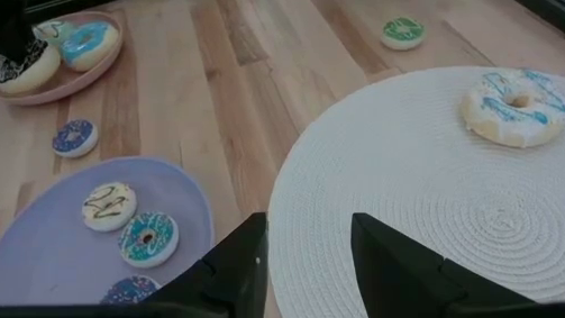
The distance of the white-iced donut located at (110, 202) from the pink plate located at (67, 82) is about 246 millimetres.
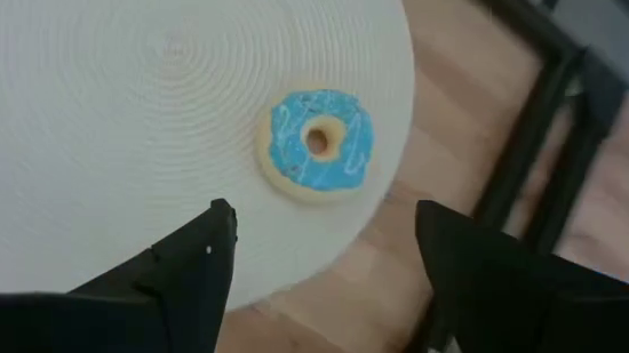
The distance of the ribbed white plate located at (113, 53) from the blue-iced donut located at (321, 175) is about 161 millimetres.
